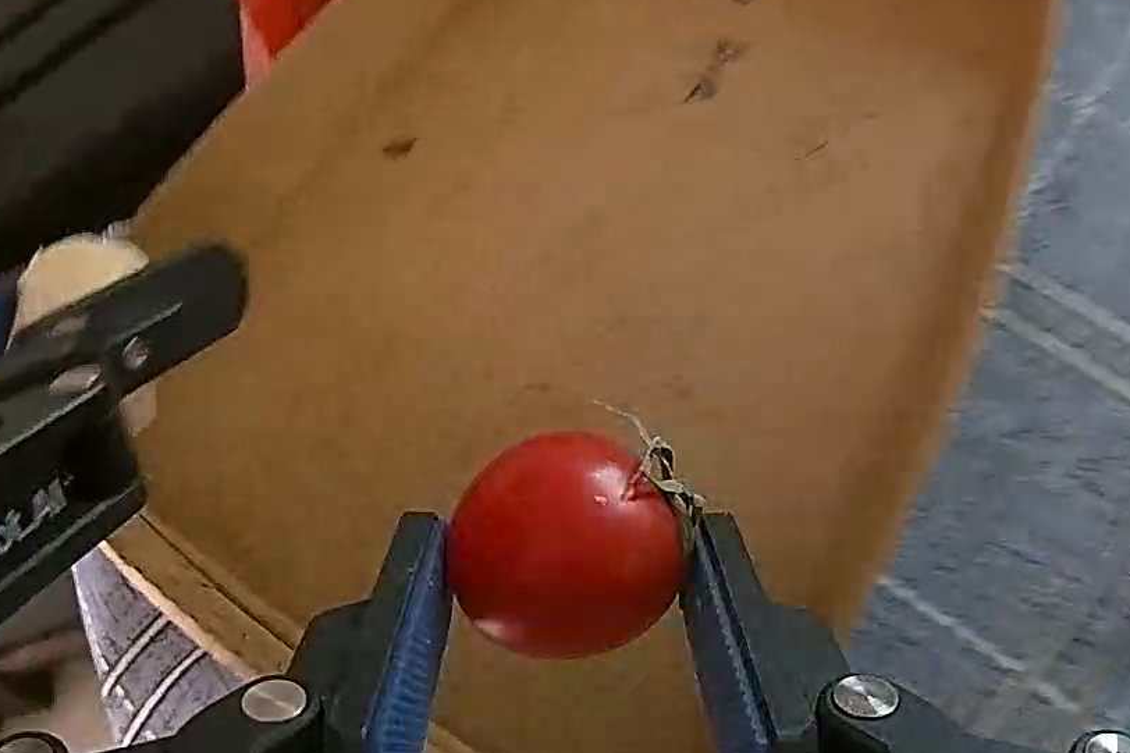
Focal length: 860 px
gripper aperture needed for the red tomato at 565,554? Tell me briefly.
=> About 1.2 in.
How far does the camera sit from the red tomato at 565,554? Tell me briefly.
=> Close to 4.1 in.
